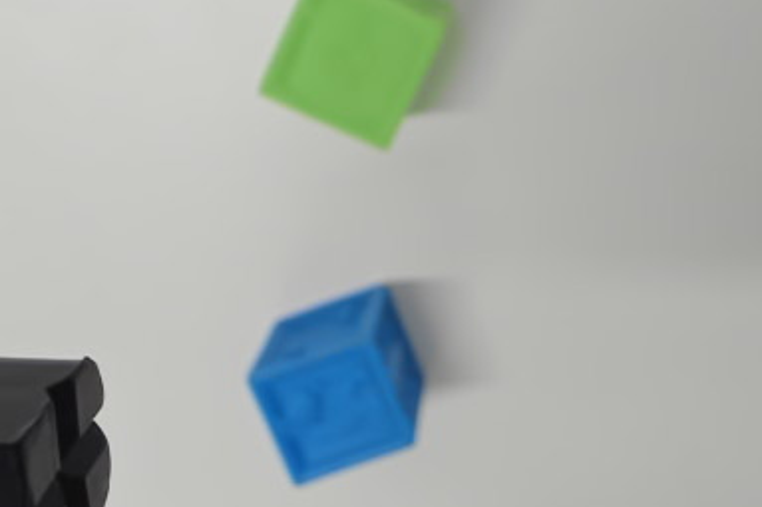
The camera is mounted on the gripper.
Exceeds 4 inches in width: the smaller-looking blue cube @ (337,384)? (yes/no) No
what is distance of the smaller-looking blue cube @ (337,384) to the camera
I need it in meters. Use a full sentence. In this image, the depth of the smaller-looking blue cube @ (337,384) is roughly 0.407 meters.
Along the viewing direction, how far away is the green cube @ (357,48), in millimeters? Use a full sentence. The green cube @ (357,48) appears at a camera distance of 375 millimeters.
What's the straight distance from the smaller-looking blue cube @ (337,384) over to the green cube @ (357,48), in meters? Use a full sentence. As the crow flies, the smaller-looking blue cube @ (337,384) to the green cube @ (357,48) is 0.137 meters.
